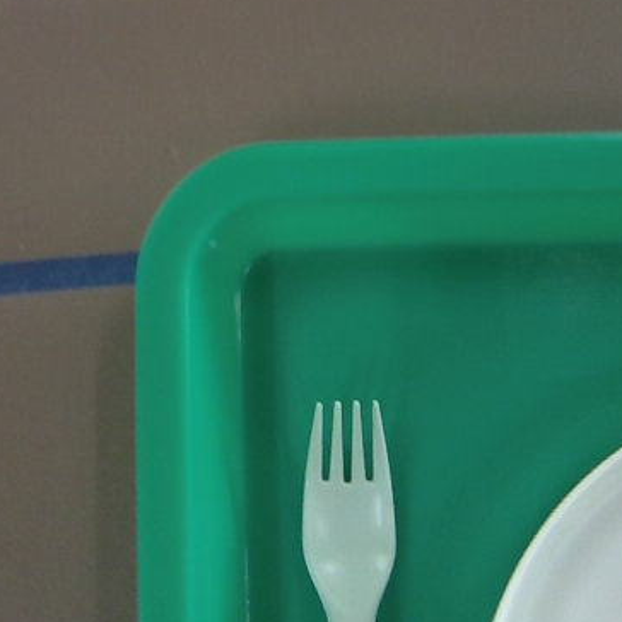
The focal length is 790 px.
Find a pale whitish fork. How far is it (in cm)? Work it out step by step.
Position in the image: (349, 528)
Edge pixels: (303, 522), (393, 522)
Apparent size = 393 − 303 = 90 px
Actual size ≈ 2.5 cm
Distance = focal length × actual size ÷ apparent size = 790 × 2.5 ÷ 90 = 21.9 cm
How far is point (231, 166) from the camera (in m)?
0.21
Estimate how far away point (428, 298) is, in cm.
23.3
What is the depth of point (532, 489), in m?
0.23
